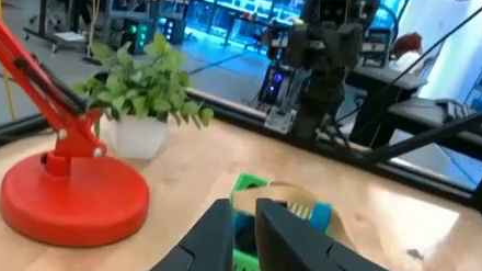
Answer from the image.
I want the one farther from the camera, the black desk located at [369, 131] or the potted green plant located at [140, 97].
the black desk

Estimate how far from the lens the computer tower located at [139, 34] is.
~518.2 cm

